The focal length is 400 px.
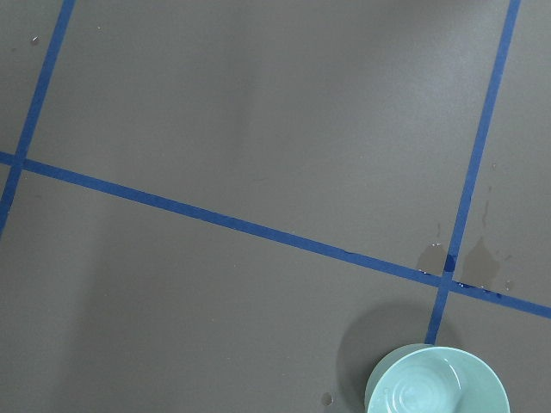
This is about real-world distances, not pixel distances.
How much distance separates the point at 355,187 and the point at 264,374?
0.621 ft

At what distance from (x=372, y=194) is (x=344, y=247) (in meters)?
0.055

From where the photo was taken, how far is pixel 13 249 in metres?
0.353

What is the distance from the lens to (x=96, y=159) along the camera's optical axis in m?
0.358

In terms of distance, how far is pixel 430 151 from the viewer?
0.370m

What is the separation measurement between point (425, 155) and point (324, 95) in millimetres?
109

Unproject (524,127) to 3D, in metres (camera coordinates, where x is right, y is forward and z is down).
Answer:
(0.234, 0.374, -0.076)

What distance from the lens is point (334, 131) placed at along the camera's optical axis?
0.367 meters

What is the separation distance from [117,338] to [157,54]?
25.8cm

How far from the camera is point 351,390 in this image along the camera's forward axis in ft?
1.189

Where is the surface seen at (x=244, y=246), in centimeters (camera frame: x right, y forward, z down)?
(-2.9, 36.2, 3.5)

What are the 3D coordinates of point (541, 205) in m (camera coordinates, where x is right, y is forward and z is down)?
(0.249, 0.373, -0.003)

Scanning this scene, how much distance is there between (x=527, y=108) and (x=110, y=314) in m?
0.428

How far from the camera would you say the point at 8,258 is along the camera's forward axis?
353 millimetres

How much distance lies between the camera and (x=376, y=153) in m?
0.368

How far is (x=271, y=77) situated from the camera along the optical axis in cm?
36.6

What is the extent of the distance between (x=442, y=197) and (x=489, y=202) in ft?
0.145

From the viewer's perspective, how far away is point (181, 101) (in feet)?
1.187
